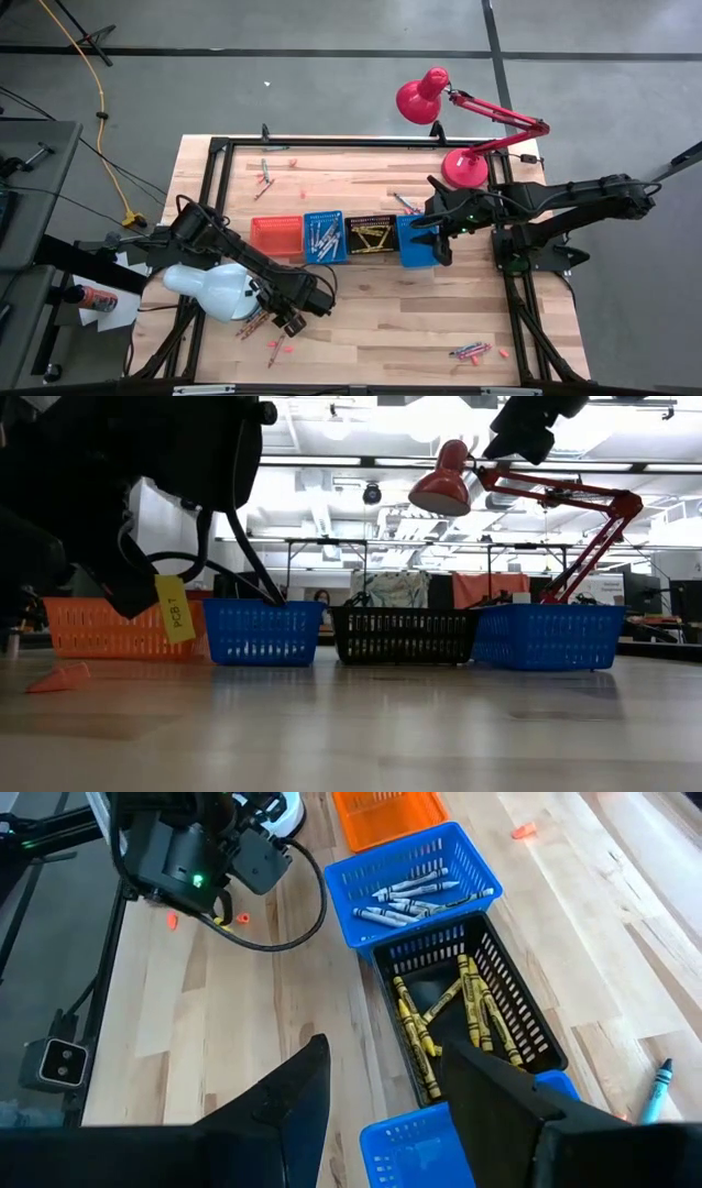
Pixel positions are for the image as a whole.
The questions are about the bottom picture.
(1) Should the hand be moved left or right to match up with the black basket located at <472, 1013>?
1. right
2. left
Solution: 1.
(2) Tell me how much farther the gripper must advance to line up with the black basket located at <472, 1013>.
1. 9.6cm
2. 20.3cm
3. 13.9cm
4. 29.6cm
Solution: 2.
